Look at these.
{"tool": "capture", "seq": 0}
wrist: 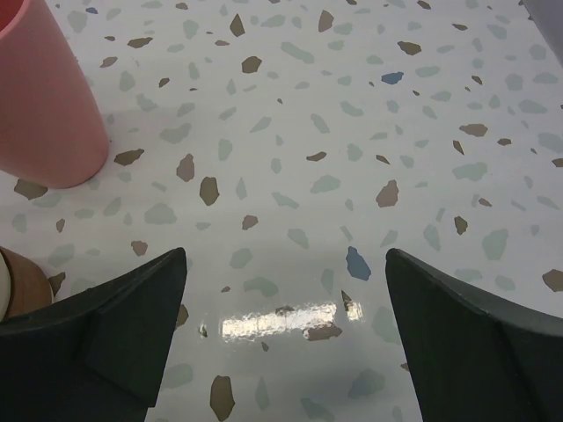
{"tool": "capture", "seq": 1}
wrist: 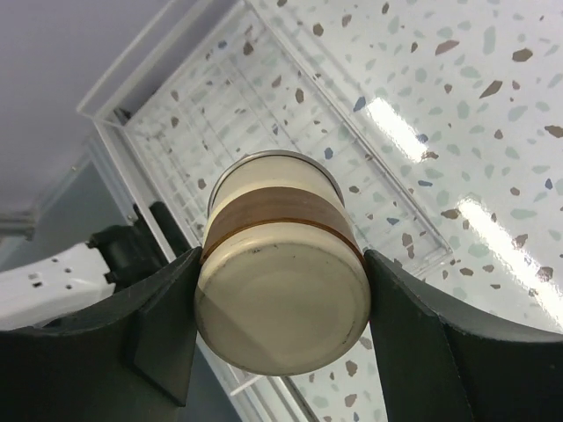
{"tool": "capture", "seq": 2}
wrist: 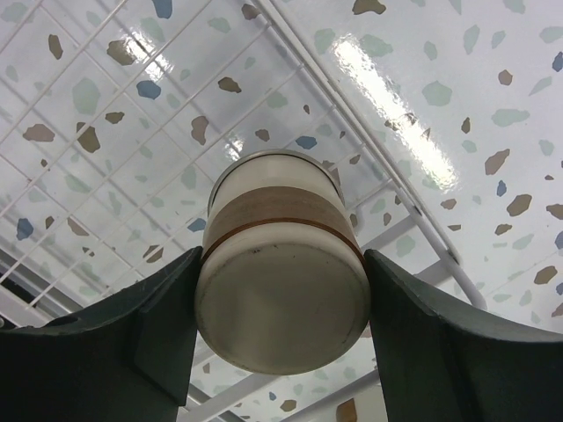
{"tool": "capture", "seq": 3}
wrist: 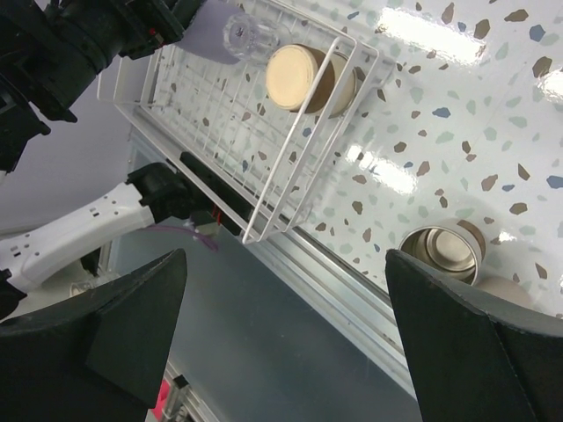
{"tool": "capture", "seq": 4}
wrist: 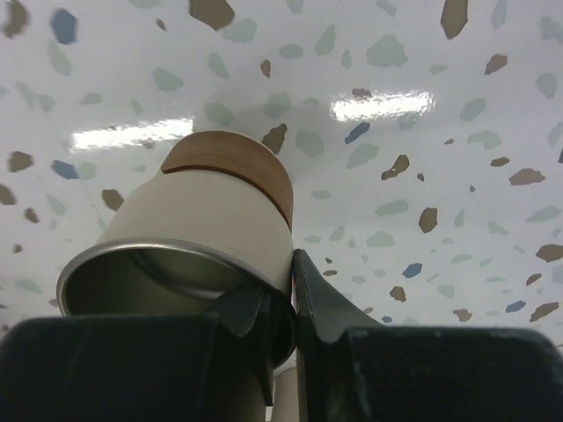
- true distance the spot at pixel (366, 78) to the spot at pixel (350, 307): 13.2 cm
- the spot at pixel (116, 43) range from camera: 16.6 cm
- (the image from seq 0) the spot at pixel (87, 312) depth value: 8.0 cm
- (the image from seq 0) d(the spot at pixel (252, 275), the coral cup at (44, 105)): 13.2 cm
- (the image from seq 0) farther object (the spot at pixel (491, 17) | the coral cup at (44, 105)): The spot at pixel (491, 17)
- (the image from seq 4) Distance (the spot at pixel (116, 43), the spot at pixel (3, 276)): 20.7 cm
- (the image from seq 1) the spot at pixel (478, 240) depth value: 38.6 cm
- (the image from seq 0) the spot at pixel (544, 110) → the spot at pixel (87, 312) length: 32.1 cm
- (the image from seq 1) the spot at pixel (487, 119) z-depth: 38.7 cm
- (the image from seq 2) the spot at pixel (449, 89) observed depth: 22.1 cm
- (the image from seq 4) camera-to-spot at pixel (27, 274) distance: 25.8 cm
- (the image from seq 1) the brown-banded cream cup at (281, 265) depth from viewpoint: 11.3 cm
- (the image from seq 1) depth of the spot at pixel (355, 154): 44.1 cm
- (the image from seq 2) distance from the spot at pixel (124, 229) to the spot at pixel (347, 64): 20.3 cm
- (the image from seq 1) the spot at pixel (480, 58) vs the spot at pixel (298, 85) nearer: The spot at pixel (480, 58)
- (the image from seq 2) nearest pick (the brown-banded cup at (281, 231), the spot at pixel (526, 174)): The brown-banded cup at (281, 231)
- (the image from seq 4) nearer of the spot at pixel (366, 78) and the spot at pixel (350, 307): The spot at pixel (350, 307)
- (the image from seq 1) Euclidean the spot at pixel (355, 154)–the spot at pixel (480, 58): 17.5 cm
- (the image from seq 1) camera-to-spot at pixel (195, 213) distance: 52.9 cm
